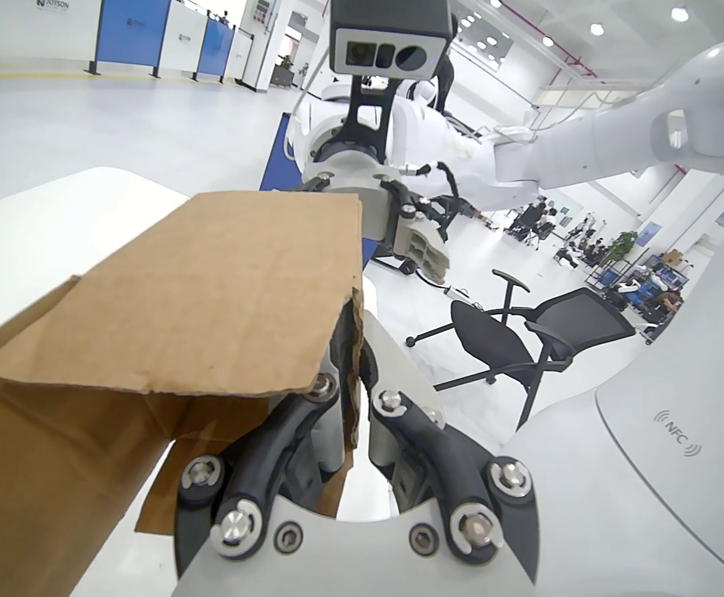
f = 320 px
Query: How far away does the carton wall at column 203, row 303 sit from the point where this was shot? [meters] Answer in JSON.
Result: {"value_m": 0.08}
Query: is the camera less than 3 meters away from the spot at column 263, row 109
Answer in JSON.
Result: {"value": false}
Query: The spot at column 211, row 183 and the spot at column 282, row 43: which is further from the camera? Answer in JSON.
Result: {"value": "spot at column 282, row 43"}
Query: Give me the range from the camera to the spot at column 222, row 181. [meters] Answer in JSON.
Result: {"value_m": 2.72}
